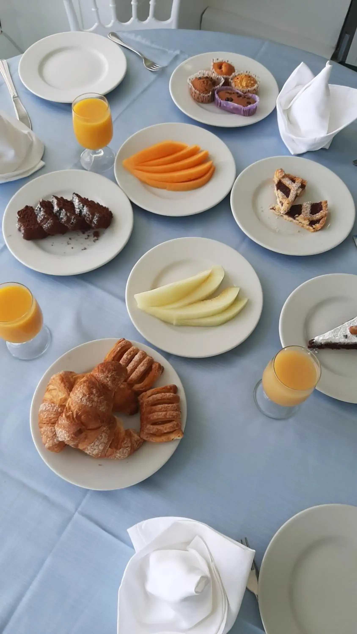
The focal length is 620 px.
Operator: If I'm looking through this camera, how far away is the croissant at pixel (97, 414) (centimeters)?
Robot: 77.4cm.
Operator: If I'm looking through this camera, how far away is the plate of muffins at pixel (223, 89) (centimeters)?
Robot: 119.3cm.
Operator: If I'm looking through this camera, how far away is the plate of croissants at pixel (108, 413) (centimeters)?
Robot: 79.3cm.
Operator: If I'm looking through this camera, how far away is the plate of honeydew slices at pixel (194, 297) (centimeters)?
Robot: 95.8cm.
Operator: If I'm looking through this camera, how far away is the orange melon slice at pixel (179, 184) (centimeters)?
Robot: 108.5cm.
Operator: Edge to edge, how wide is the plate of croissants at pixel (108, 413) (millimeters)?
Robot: 212mm.
